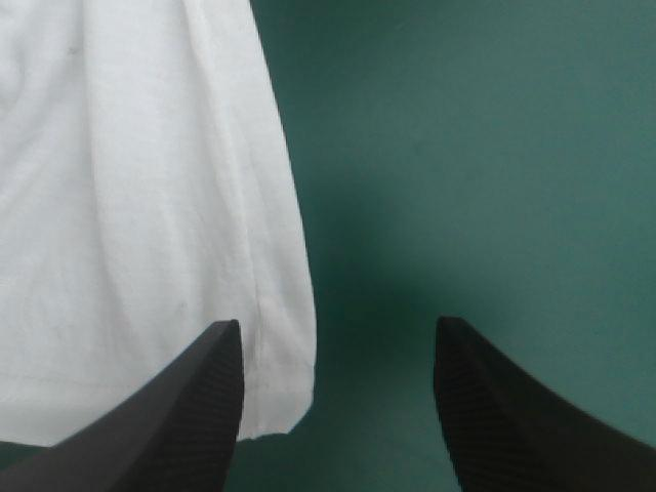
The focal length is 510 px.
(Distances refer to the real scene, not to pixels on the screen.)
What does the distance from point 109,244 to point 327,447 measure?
0.094 meters

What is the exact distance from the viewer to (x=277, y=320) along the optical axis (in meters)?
0.156

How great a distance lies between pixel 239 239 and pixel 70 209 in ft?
0.175

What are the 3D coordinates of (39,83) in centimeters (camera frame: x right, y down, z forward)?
(-8.9, -4.3, 15.8)

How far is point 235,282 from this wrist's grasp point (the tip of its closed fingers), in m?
0.047

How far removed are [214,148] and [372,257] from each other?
6.0cm

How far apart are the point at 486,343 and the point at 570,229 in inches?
3.05

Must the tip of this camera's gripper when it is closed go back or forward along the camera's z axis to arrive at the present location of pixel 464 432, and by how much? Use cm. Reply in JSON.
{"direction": "back", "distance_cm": 2.3}

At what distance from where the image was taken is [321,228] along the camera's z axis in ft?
0.534

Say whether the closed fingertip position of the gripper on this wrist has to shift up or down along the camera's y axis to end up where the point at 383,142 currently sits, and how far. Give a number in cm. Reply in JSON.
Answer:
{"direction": "up", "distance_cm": 5.7}

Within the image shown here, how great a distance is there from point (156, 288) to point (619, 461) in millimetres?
129

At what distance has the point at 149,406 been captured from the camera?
0.082 meters

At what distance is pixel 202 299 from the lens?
0.156 meters

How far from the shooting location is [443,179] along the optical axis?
162 mm

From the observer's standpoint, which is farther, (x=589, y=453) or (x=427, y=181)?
(x=427, y=181)

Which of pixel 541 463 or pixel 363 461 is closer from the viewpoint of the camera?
pixel 541 463

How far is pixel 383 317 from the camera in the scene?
163 mm

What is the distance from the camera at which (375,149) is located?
162 millimetres

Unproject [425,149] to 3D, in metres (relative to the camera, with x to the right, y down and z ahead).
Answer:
(0.031, -0.023, 0.161)

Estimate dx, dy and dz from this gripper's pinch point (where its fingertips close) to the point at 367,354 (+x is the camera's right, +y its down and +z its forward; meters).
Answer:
(0.012, 0.010, 0.041)

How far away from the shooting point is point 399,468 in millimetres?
164

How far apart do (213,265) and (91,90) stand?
0.214 ft

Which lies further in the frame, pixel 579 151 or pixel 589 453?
pixel 579 151

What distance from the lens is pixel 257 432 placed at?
0.531 ft

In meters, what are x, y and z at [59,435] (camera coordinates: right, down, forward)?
(-0.084, 0.067, 0.161)
